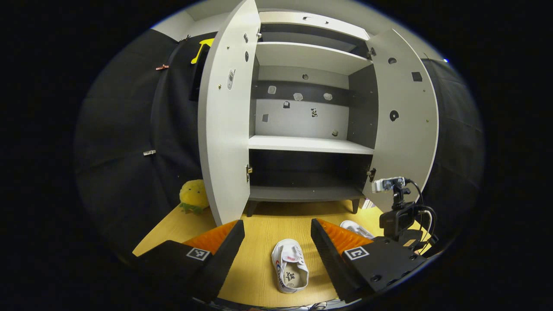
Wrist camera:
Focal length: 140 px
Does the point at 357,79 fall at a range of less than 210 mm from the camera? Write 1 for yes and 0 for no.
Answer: 0
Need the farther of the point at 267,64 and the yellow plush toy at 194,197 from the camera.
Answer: The point at 267,64.
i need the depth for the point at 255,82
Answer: 519 mm.
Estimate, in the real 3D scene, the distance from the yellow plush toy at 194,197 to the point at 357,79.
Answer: 954 mm.
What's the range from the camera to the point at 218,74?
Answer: 160 mm.
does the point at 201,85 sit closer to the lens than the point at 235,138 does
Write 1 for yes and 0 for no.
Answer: 1
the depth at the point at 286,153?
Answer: 670 mm.
